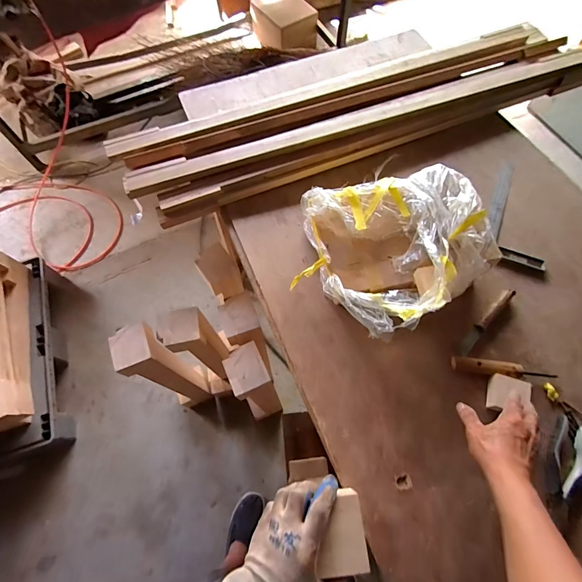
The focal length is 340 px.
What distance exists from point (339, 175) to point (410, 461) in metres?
0.643

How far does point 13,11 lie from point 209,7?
1497 mm

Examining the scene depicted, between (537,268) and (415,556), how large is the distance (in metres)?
0.588

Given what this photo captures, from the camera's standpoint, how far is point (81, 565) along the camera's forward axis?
1.101 metres

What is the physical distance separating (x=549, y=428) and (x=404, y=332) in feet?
0.926

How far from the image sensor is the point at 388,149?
86.5cm

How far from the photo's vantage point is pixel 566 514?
52.1 cm

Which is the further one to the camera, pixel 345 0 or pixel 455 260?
pixel 345 0

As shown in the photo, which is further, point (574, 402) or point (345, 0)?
point (345, 0)

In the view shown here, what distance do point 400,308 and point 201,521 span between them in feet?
3.476

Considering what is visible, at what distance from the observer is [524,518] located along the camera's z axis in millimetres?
385

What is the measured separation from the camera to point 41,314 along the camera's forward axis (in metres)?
1.320

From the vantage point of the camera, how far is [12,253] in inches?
62.26

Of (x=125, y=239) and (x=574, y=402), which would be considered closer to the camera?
(x=574, y=402)

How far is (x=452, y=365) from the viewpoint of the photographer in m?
0.632

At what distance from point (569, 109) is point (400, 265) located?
59.90 inches

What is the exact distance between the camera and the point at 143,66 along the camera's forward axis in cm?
195.2

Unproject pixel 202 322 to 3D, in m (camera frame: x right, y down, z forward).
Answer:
(-0.220, 0.078, 0.838)

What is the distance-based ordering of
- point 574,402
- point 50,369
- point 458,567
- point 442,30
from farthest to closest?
point 442,30
point 50,369
point 574,402
point 458,567

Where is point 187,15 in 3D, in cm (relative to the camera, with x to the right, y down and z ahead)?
(-67.8, -180.9, 221.6)

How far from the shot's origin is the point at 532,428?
0.491 metres

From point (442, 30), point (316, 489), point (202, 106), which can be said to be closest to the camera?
point (316, 489)

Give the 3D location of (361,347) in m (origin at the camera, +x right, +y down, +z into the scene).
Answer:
(0.137, 0.110, 0.658)
